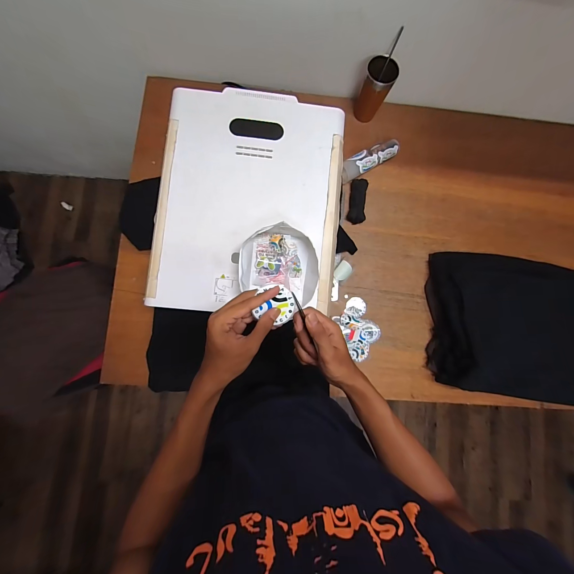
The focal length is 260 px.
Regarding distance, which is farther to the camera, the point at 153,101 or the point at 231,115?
the point at 153,101

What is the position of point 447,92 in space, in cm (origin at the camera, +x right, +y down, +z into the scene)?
(60.5, -73.7, 98.5)

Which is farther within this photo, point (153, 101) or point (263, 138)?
point (153, 101)

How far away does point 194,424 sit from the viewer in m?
0.343

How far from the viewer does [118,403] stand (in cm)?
138.3

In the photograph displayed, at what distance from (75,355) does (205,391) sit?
86.7cm

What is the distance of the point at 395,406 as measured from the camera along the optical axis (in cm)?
143.3

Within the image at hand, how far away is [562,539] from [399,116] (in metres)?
2.459

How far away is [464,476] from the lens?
1.493 meters

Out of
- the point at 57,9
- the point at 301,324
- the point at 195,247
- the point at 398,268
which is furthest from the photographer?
the point at 57,9

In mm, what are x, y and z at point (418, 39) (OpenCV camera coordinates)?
(447, -845, 889)

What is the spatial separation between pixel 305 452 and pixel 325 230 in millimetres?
427

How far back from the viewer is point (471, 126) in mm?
806

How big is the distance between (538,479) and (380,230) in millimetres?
1921

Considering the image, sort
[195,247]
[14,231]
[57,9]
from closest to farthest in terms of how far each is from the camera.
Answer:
[195,247], [57,9], [14,231]

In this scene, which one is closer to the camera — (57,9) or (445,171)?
(445,171)

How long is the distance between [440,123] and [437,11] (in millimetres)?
363

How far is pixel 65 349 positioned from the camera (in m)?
0.908

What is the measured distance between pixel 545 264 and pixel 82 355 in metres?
1.536

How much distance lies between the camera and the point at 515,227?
797 millimetres

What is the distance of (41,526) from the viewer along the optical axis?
1320mm

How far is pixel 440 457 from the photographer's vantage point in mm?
1503

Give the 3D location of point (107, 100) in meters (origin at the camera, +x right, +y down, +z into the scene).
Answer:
(-1.038, -1.077, 1.504)
